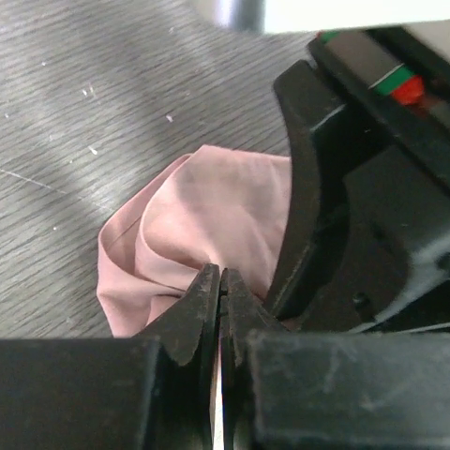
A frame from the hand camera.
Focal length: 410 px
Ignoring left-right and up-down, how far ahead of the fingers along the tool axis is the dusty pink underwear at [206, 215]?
1.3in from the fingertips.
